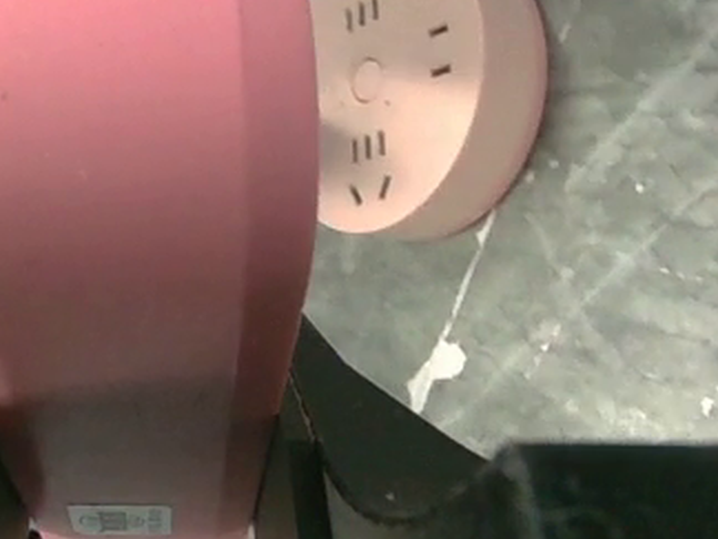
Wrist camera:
> Which of these two is further from the camera: the surface at (368, 165), the surface at (85, 347)?
1: the surface at (85, 347) 2: the surface at (368, 165)
2
> From where this photo was taken, how far away is the surface at (448, 369)?
1: 32.4 centimetres 2: 19.9 centimetres
1
> Tell me which of the surface at (641, 502) and the surface at (670, 16) is more distant from the lens.
1: the surface at (670, 16) 2: the surface at (641, 502)
1
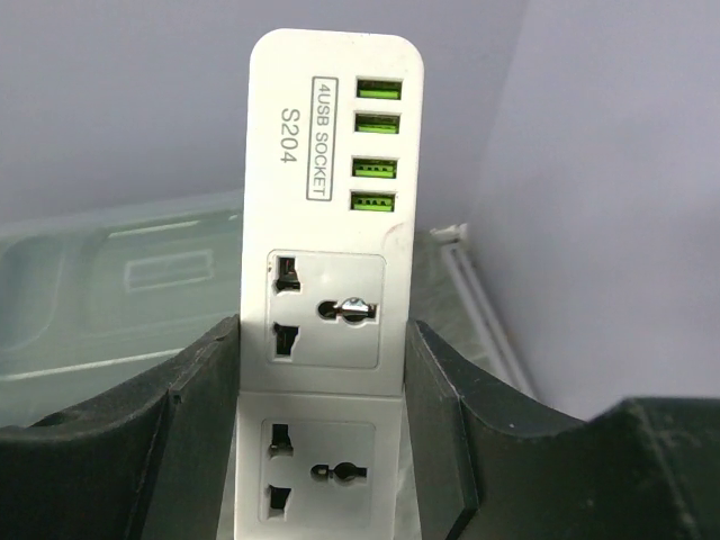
> Which of these two is further from the camera: the surface at (222, 291), the white power strip seen at (326, 169)?
1: the white power strip seen at (326, 169) 2: the surface at (222, 291)
2
> From where this photo was taken, how far away is the surface at (278, 74)?
1: 30.0 centimetres 2: 13.0 centimetres 3: 19.7 centimetres
2
> Tell me which of the surface at (392, 32) and the surface at (54, 44) is more distant from the lens.
1: the surface at (392, 32) 2: the surface at (54, 44)
1
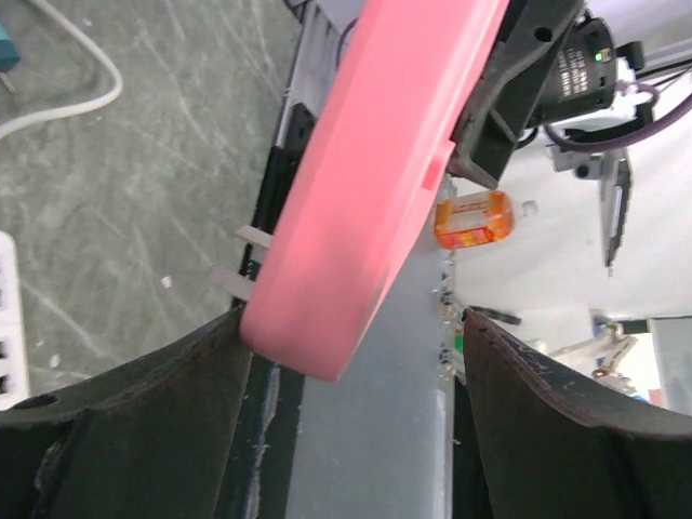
> Which of these two is further from the camera: the surface at (667, 141), the surface at (220, 89)?
1: the surface at (667, 141) 2: the surface at (220, 89)
1
> From where this photo was taken, how far away is the surface at (66, 251)?
1: 22.3 centimetres 2: 34.7 centimetres
2
> Tell me which of the surface at (56, 218) and the surface at (675, 295) is more distant from the lens.
1: the surface at (675, 295) 2: the surface at (56, 218)
1
